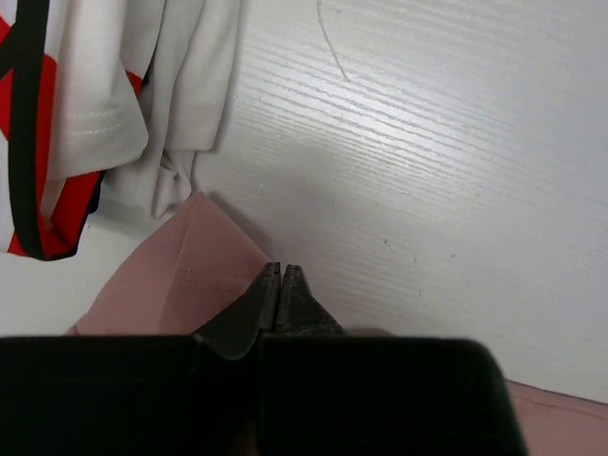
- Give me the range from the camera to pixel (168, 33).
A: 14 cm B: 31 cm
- A
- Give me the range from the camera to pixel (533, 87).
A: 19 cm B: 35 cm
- A
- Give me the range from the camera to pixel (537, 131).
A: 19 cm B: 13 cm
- A
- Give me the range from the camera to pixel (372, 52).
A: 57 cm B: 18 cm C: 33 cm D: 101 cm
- B
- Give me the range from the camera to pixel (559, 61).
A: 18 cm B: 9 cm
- A
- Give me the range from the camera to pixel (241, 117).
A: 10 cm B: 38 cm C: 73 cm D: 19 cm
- D
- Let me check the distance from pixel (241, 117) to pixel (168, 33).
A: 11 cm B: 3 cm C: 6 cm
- C
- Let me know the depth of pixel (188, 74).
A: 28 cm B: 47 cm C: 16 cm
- C
